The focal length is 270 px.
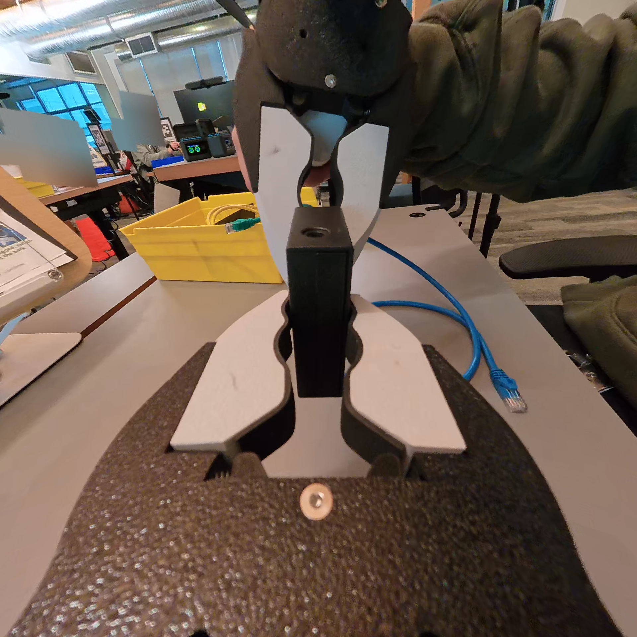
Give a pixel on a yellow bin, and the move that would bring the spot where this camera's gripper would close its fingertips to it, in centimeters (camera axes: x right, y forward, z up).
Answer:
(206, 248), offset (-17.7, 28.1, 10.1)

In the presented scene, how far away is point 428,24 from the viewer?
186mm

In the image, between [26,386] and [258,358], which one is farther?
[26,386]

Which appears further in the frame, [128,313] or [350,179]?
[128,313]

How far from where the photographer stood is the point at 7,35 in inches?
173.57

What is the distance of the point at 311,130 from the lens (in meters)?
0.159

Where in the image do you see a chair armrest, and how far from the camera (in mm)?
[568,255], 400 mm

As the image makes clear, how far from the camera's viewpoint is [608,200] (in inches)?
90.71

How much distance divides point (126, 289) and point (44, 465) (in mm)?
350

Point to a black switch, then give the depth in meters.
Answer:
(318, 262), 0.095 meters

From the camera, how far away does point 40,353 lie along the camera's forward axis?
0.361 metres

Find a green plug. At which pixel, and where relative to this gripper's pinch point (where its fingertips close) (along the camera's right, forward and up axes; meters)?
(241,226), offset (-0.101, 0.209, 0.111)

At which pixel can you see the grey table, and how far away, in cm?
(103, 362), 33.3 cm

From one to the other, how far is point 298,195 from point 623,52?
11.35 inches

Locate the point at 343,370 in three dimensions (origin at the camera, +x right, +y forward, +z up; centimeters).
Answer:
(1.2, 12.7, -2.5)

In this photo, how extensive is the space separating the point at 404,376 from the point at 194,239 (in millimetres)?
426

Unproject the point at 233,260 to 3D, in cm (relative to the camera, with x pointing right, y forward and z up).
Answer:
(-13.6, 42.8, 9.2)

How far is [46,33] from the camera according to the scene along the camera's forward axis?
4.600 m

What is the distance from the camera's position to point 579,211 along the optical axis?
7.275 feet

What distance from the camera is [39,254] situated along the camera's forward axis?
306 millimetres
